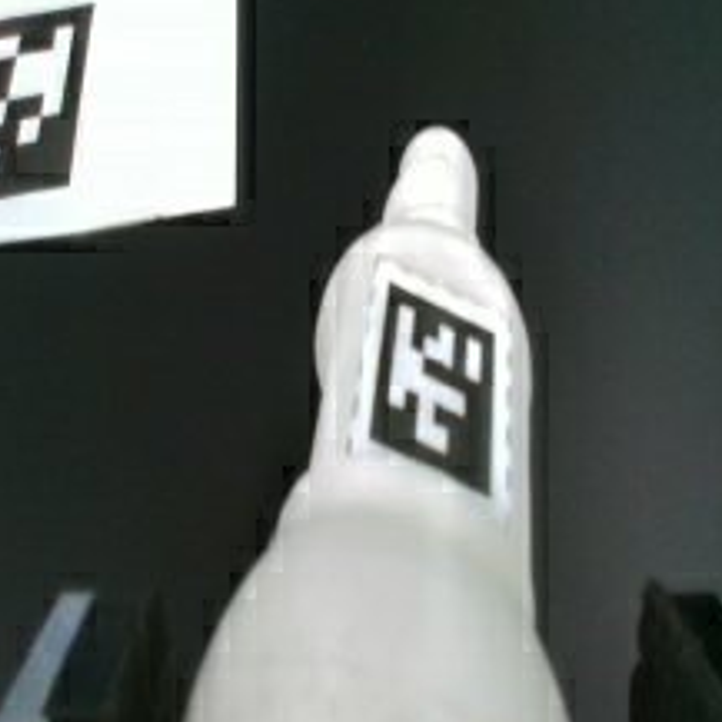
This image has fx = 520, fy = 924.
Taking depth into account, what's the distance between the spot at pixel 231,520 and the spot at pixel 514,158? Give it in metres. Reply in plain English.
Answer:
As the crow flies, the spot at pixel 231,520 to the spot at pixel 514,158 is 0.101 m.
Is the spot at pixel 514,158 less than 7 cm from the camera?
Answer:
Nope
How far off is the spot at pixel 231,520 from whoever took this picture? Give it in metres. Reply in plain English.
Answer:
The camera is separated from the spot at pixel 231,520 by 0.127 m.
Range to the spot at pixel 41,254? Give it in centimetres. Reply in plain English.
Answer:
In this image, the depth of the spot at pixel 41,254 is roughly 15.3 cm.
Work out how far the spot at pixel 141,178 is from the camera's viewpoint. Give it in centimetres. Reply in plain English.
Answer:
The z-distance from the camera to the spot at pixel 141,178 is 16.0 cm.
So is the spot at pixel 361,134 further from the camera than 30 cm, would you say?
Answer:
Nope
